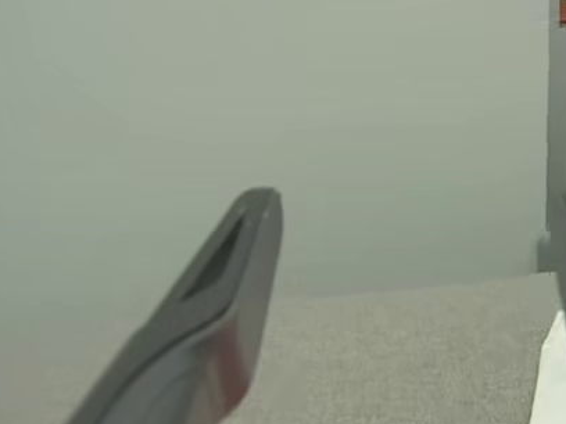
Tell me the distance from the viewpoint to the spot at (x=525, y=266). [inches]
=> 29.9
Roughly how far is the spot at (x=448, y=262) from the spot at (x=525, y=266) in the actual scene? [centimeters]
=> 9.0
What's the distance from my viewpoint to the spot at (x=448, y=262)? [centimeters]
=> 76.5
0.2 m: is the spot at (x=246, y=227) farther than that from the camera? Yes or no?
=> No.
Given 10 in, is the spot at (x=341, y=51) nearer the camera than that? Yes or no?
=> No.
